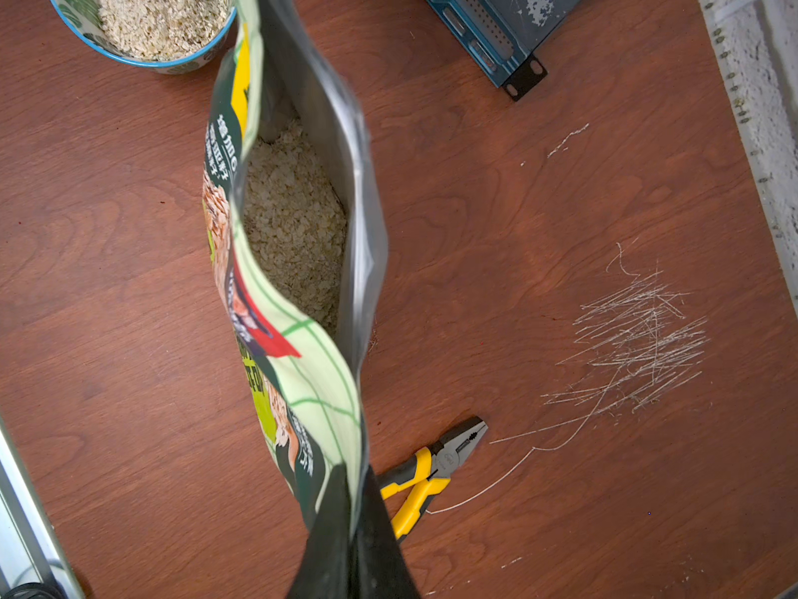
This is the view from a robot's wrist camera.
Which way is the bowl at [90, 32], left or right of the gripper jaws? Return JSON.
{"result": "left"}
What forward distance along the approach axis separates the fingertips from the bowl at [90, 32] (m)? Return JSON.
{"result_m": 0.203}
